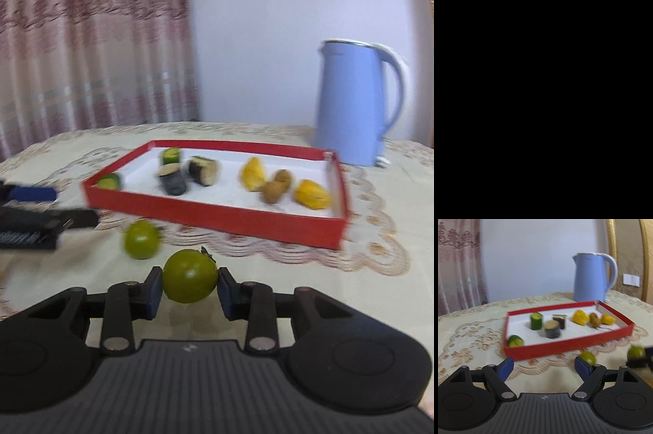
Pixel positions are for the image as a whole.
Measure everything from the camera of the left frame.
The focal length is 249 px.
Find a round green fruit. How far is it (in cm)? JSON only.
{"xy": [190, 275], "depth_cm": 12.6}
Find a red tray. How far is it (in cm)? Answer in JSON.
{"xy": [214, 224], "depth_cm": 25.1}
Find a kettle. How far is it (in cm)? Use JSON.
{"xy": [354, 100], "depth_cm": 33.2}
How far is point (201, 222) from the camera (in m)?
0.257
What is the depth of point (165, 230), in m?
0.264
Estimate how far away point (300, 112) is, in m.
0.997
